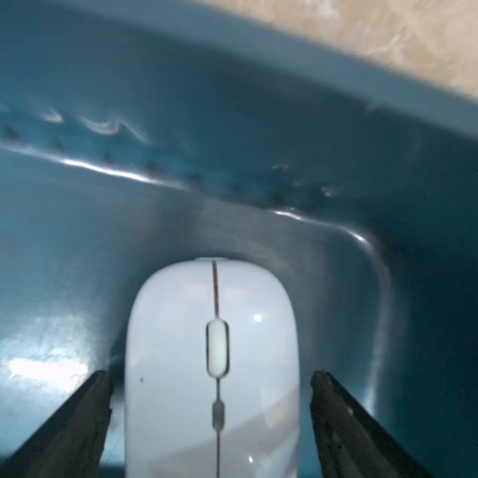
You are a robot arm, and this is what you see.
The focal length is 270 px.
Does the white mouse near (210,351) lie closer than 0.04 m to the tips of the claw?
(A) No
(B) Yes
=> B
